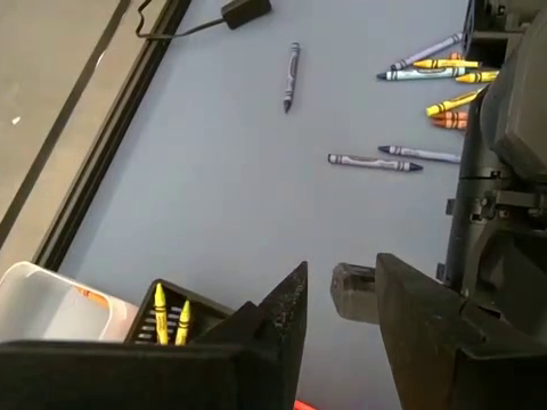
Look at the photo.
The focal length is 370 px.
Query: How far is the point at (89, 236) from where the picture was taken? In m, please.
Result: around 0.425 meters
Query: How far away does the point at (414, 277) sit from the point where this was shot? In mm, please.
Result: around 86 millimeters
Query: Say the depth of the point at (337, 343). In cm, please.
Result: around 31.1 centimeters
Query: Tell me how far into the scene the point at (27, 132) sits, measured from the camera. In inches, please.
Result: around 71.5 inches
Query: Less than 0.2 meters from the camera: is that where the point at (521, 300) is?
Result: yes
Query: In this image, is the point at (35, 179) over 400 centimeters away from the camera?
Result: no
